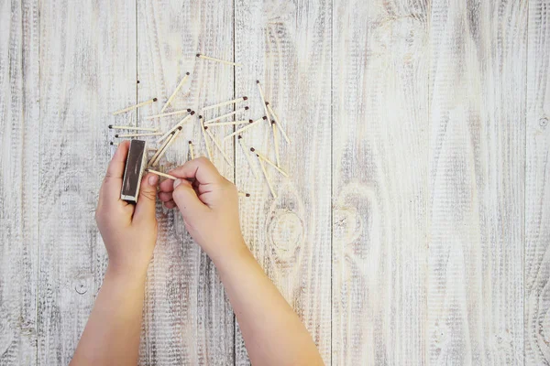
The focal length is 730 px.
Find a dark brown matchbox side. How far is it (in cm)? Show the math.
Location: (134, 170)
Edges: (127, 200), (139, 140)
Span in the image = √((139 − 127)² + (200 − 140)²) = 61 px
Physical span ≈ 5.2 cm
Distance = focal length × physical span / span in the image = 730 × 5.2 / 61 = 62.2 cm
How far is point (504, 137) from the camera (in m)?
0.66
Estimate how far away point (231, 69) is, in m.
0.65
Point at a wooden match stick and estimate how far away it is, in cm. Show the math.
Location: (169, 113)
Edges: (144, 118), (190, 110)
Span in the image = √((190 − 144)² + (118 − 110)²) = 47 px
Physical span ≈ 4.1 cm
Distance = focal length × physical span / span in the image = 730 × 4.1 / 47 = 63.7 cm
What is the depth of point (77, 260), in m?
0.65
